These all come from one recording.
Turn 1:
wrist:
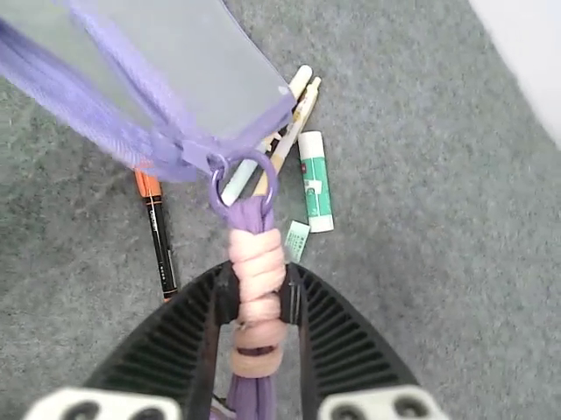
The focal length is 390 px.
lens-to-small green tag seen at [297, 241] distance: 32.1 cm
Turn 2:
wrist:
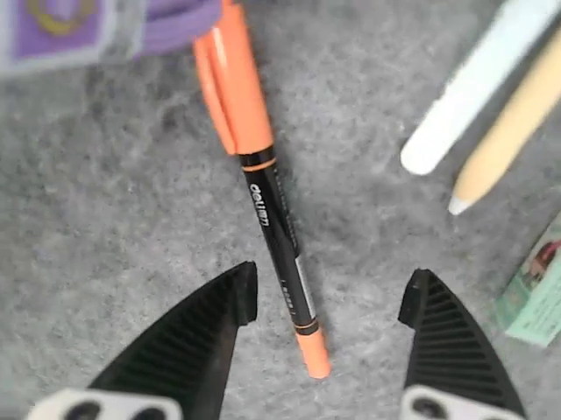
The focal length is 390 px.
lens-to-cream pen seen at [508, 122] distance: 11.8 cm
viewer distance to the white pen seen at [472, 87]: 11.7 cm
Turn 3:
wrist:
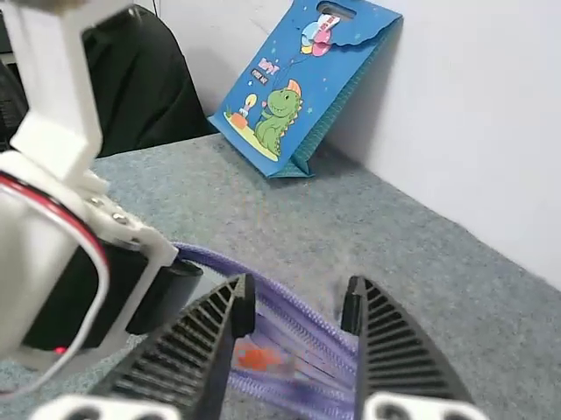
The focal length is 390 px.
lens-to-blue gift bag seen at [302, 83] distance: 55.4 cm
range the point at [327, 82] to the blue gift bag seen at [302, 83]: 4.1 cm
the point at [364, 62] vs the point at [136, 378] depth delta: 42.5 cm
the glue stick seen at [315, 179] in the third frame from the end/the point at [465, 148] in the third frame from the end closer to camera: the glue stick seen at [315, 179] in the third frame from the end
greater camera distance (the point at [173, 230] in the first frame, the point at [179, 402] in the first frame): the point at [173, 230] in the first frame
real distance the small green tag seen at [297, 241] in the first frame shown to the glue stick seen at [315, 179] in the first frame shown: 5.2 cm
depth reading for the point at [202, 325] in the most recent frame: 10.0 cm
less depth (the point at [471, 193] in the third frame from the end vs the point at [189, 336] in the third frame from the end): the point at [189, 336] in the third frame from the end
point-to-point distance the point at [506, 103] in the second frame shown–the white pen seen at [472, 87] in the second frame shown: 1.4 cm
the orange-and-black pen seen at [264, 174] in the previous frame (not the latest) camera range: 12.1 cm
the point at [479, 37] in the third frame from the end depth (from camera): 39.8 cm
